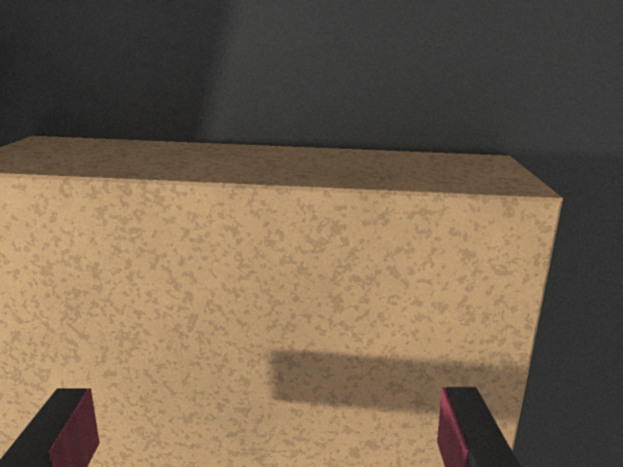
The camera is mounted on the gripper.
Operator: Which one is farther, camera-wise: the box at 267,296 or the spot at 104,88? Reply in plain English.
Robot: Comparing the box at 267,296 with the spot at 104,88, the object at greater depth is the spot at 104,88.
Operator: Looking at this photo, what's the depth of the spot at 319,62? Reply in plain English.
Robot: The camera depth at the spot at 319,62 is 0.166 m.
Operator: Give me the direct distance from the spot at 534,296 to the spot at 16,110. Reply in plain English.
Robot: The spot at 16,110 lies at a distance from the spot at 534,296 of about 0.162 m.
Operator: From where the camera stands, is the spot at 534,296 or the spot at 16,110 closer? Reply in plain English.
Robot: Of the spot at 16,110 and the spot at 534,296, the one nearer the lens is the spot at 534,296.
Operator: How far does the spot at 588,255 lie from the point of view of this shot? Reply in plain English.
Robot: In this image, the depth of the spot at 588,255 is roughly 0.182 m.
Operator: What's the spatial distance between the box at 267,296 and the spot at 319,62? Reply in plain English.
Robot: The spot at 319,62 lies at a distance from the box at 267,296 of about 0.072 m.
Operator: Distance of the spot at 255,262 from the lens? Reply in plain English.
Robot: The spot at 255,262 has a depth from the camera of 0.139 m.
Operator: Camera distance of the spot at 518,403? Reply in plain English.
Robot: The range from the camera to the spot at 518,403 is 0.149 m.
